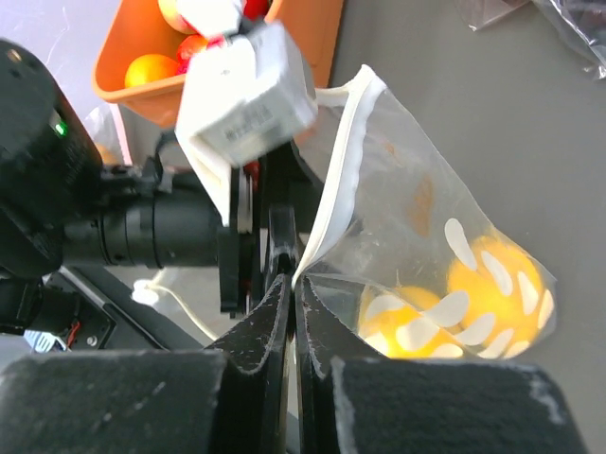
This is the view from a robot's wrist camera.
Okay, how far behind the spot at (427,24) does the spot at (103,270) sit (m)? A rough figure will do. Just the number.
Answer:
0.13
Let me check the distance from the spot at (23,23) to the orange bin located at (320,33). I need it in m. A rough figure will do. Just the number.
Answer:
0.57
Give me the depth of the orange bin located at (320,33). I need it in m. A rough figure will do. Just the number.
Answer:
0.44
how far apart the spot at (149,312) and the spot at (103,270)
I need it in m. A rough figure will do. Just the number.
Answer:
0.14
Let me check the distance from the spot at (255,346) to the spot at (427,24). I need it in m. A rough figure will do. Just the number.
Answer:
0.51
